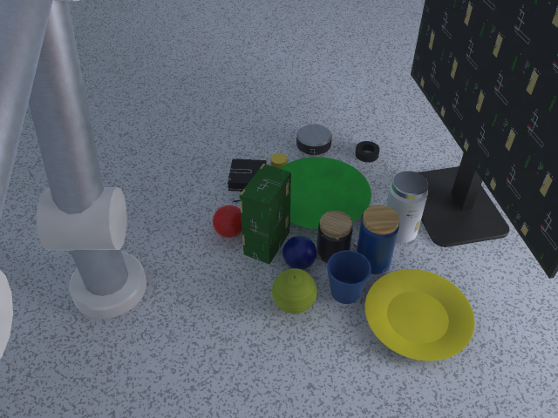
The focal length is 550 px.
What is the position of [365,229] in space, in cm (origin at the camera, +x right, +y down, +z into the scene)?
(15.8, 3.7, 100.1)

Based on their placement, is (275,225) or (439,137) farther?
(439,137)

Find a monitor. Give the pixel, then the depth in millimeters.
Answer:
(493, 120), 984 millimeters

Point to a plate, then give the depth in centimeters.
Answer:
(419,314), 100.4 centimeters

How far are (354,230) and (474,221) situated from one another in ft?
0.83

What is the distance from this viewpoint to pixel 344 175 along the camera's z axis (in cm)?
125.6

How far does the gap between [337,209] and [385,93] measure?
1.552 feet

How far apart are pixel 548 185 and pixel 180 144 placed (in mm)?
835

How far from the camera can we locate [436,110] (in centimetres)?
120.4

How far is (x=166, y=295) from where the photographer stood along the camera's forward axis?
103.9 centimetres

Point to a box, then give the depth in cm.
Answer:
(242, 172), 123.8 cm

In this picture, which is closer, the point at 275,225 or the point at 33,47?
the point at 33,47

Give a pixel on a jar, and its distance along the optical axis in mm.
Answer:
[408,202], 1039 mm

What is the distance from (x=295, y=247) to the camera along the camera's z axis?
3.406ft

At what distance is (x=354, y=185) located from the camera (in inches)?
48.51

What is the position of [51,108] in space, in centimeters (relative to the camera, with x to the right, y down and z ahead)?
(-31.8, -14.1, 76.8)

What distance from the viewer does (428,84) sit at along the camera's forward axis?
4.011ft

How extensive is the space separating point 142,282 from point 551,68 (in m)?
0.77

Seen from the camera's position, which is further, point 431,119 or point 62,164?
point 431,119

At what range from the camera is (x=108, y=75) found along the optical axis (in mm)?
1566

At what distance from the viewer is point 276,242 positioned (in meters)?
1.09
